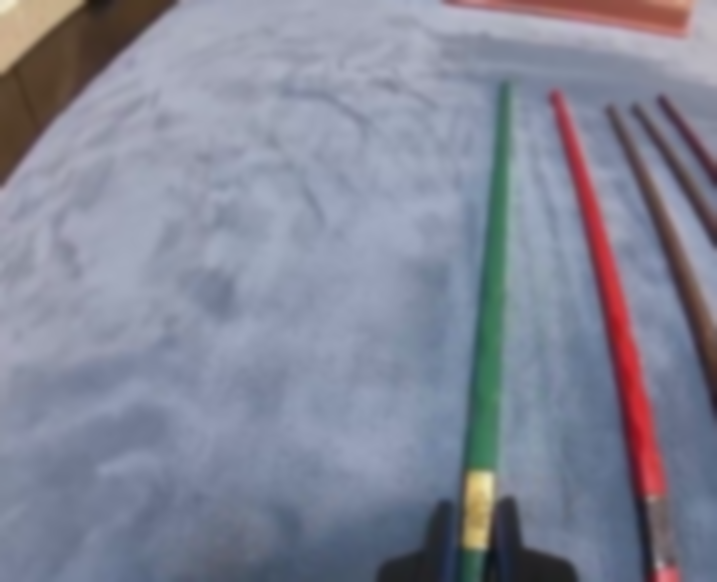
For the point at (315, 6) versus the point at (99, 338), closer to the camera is the point at (99, 338).
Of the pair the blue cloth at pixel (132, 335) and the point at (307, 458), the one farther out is the blue cloth at pixel (132, 335).
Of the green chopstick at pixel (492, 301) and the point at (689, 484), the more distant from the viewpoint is the green chopstick at pixel (492, 301).
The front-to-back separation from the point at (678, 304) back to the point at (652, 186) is 3.5 centimetres.
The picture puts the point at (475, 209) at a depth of 18.6 centimetres.
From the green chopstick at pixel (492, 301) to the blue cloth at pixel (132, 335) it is 11.7 centimetres.
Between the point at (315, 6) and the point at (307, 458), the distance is 31.2 centimetres.
